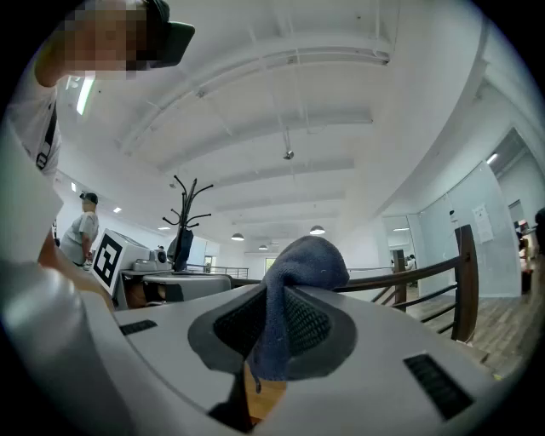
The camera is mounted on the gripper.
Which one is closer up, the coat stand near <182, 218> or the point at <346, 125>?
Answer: The coat stand near <182, 218>.
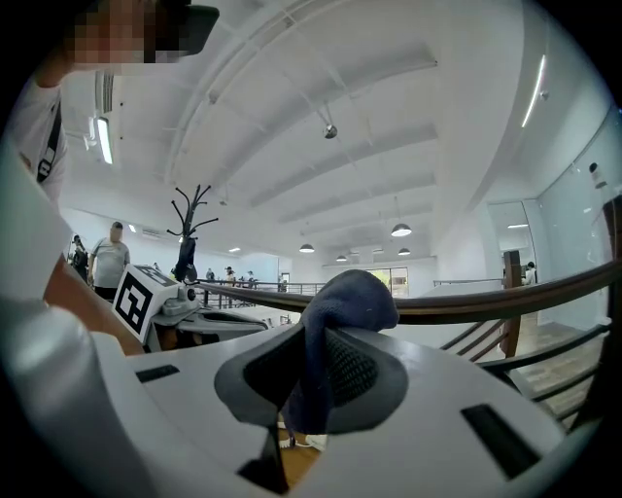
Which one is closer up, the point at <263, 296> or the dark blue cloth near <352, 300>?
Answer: The dark blue cloth near <352, 300>.
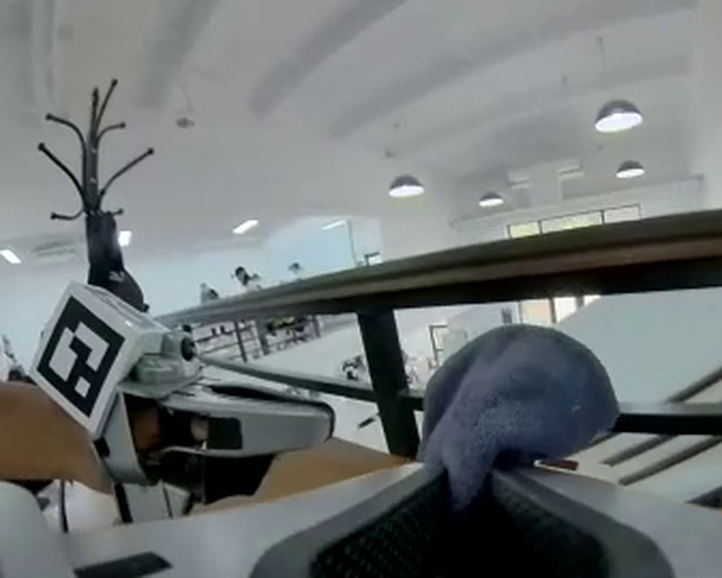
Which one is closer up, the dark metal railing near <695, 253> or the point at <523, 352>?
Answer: The point at <523, 352>.
